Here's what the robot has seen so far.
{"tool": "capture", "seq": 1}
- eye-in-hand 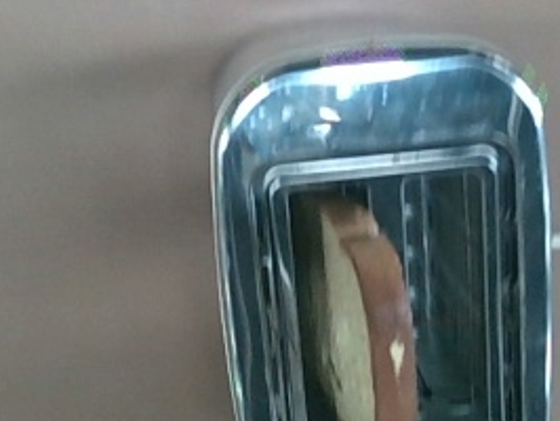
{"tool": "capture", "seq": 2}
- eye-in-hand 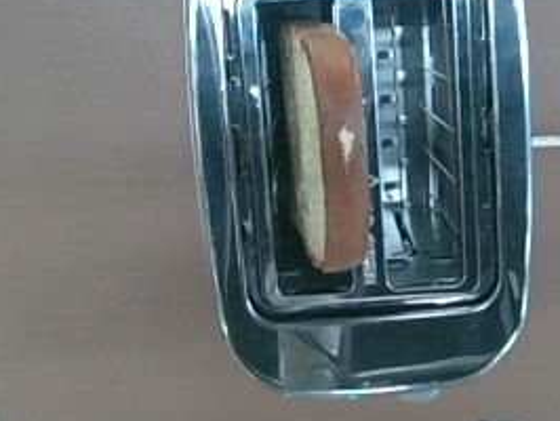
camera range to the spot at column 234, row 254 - 39 centimetres
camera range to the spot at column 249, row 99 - 37 centimetres
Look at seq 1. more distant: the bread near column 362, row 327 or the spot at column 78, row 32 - the spot at column 78, row 32
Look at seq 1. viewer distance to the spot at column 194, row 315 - 57 centimetres
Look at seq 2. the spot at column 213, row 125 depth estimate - 37 centimetres
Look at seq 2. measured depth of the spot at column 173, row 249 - 58 centimetres
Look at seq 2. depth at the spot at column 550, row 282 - 57 centimetres
